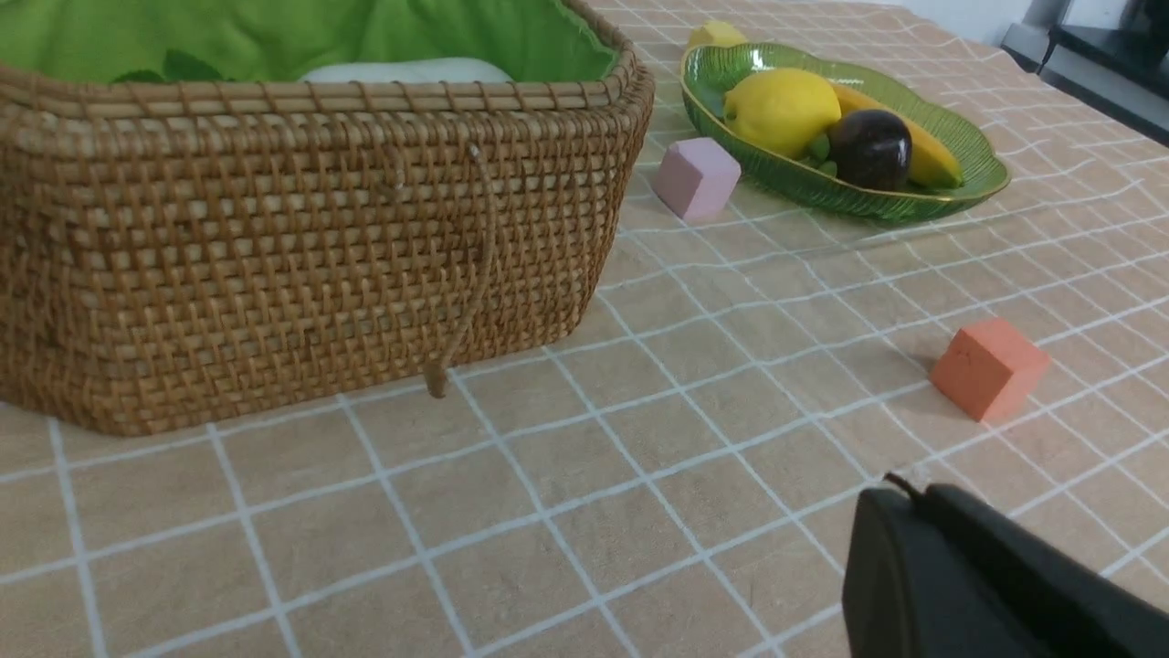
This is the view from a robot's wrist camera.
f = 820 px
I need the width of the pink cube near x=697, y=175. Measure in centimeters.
4.8

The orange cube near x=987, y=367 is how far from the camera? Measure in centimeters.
40.5

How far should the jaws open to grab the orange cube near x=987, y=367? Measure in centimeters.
4.7

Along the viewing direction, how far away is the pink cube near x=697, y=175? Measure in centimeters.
49.1

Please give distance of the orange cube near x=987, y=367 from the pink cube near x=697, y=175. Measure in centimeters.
19.2

